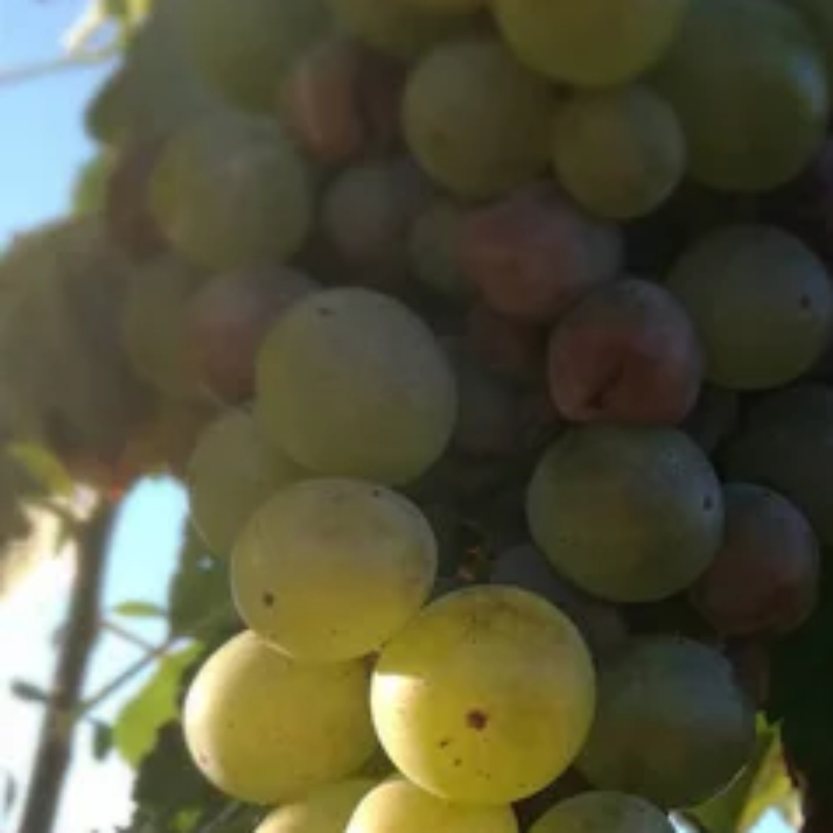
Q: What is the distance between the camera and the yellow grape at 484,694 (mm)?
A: 207
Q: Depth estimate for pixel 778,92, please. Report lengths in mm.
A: 234
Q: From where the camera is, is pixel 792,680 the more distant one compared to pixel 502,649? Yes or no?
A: Yes.
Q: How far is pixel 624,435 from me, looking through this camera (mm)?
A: 222
